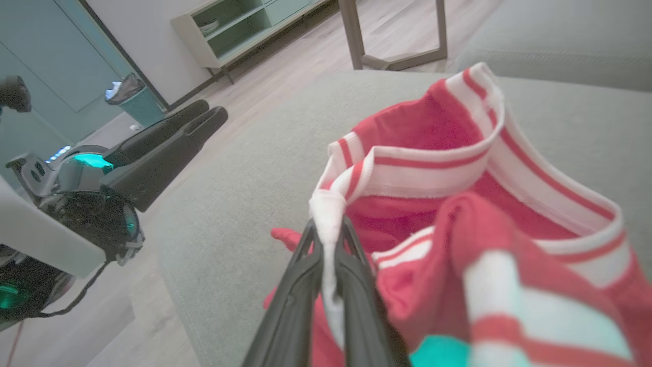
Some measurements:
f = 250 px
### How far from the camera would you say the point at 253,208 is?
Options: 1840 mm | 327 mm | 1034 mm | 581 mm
327 mm

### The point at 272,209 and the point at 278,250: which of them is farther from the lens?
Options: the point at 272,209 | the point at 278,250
the point at 272,209

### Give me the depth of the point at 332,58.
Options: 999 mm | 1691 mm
1691 mm

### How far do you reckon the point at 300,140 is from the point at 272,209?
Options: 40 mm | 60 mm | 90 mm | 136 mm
136 mm

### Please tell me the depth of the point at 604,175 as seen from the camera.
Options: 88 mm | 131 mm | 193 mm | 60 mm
193 mm

